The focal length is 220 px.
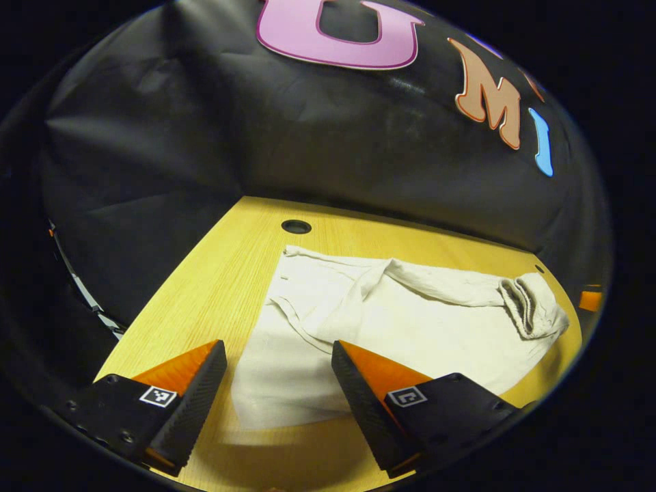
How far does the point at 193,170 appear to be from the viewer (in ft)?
1.059

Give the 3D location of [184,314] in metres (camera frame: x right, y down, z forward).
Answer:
(-0.126, 0.072, 0.156)

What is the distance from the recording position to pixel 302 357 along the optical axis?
5.85 inches

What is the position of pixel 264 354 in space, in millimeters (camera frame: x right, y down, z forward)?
(-45, 95, 142)

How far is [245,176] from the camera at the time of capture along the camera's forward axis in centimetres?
38.2

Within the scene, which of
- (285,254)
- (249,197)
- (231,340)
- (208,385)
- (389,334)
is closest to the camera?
(208,385)

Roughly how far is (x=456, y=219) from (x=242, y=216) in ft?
1.607

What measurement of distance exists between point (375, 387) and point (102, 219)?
513 mm

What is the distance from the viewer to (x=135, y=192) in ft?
0.912

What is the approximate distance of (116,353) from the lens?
8.9 centimetres

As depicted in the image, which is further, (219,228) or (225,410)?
(219,228)

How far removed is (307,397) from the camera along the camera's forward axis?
0.116 metres

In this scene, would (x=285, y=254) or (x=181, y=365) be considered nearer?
(x=181, y=365)

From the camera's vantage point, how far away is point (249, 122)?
0.952 feet

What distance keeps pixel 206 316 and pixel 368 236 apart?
30.2 cm

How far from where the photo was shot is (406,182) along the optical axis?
0.401 metres

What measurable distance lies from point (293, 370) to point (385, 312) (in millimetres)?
113

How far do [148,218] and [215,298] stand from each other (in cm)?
30.5

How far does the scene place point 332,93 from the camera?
0.267 m

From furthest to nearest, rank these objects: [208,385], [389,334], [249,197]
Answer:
[249,197]
[389,334]
[208,385]

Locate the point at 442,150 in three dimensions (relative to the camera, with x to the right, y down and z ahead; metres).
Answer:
(0.237, -0.207, 0.351)

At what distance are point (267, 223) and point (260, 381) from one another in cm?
28.7
